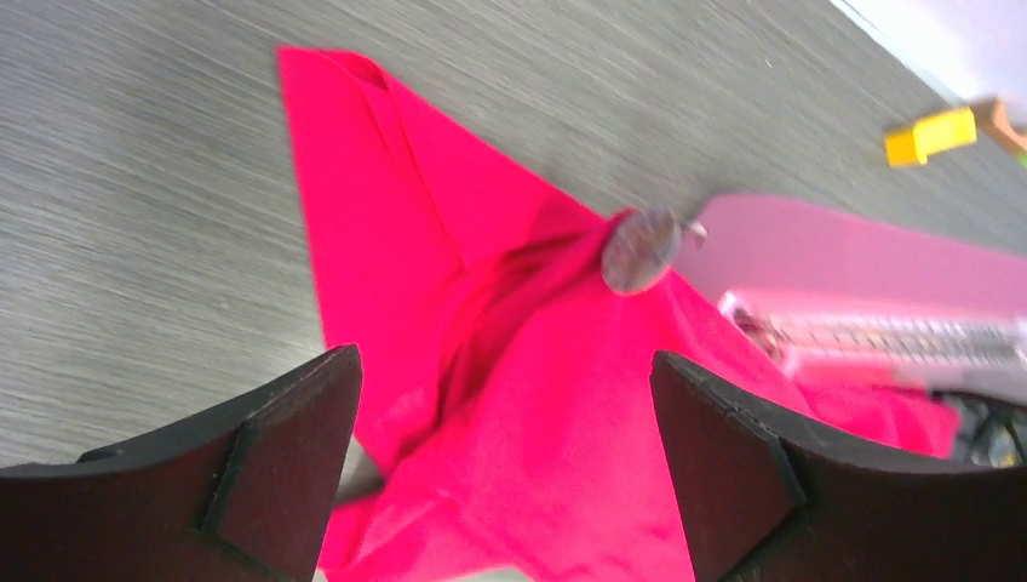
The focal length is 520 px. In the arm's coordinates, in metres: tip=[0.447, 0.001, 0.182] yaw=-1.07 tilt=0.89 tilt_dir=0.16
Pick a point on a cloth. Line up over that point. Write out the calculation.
Cloth: at (508, 435)
Where the gripper would land: (401, 312)
Offset right in the image ~ 0.050 m
Offset up in the image ~ -0.066 m
Image right, in the arm's axes = (cos(yaw), sin(yaw)) = (cos(-1.07), sin(-1.07)) = (0.480, -0.877)
Image up, in the arm's axes = (-sin(yaw), cos(yaw)) = (0.877, 0.480)
Move = offset right * image right + offset up * image up = 0.050 * (0.480, -0.877) + (-0.066) * (0.877, 0.480) = (-0.034, -0.076) m
Target = tip + move = (0.447, 0.001) + (-0.034, -0.076) = (0.413, -0.075) m
Length of the move = sqrt((-0.034)**2 + (-0.076)**2) = 0.083 m
Lined up before moving (within 0.02 m)? 0.083 >= 0.02, so no
